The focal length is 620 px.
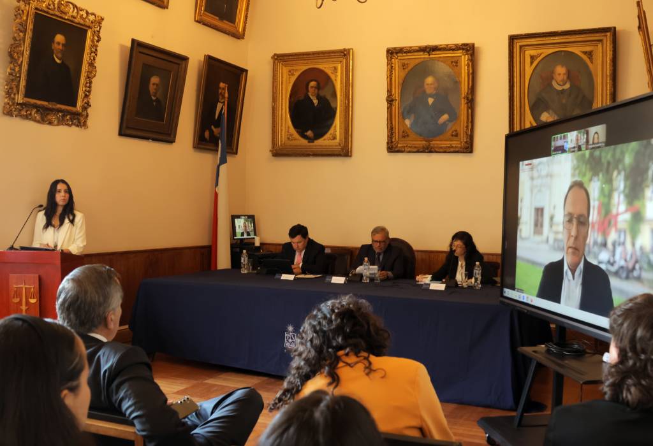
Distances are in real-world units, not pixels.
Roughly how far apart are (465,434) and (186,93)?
215 inches

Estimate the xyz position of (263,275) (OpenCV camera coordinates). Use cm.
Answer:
(-67, 56, 661)

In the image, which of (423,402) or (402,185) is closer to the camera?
(423,402)

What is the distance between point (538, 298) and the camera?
158 inches

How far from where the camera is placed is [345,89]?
8375 millimetres

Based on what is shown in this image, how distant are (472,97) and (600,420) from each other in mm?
6280

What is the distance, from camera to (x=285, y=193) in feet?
29.3

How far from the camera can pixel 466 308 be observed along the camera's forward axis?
16.1 feet

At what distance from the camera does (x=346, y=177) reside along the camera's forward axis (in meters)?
8.52

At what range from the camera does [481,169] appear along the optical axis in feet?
25.6

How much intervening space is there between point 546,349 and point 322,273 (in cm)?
346

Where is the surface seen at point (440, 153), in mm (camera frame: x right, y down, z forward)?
(1462, -897, 7969)

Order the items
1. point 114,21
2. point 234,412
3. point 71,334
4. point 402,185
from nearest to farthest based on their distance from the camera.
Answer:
point 71,334 → point 234,412 → point 114,21 → point 402,185

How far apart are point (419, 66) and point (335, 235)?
252cm

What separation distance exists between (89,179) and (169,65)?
5.76 feet

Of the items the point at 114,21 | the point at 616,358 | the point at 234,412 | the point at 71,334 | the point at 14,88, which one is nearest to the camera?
the point at 71,334

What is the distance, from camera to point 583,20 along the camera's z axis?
7266 millimetres

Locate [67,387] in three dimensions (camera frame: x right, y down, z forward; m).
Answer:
(-0.56, 0.36, 1.35)

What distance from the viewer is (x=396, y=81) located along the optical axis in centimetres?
808

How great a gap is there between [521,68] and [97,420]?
21.9 ft

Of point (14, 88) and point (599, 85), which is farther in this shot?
point (599, 85)

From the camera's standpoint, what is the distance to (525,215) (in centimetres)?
425

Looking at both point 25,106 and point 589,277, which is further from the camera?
point 25,106
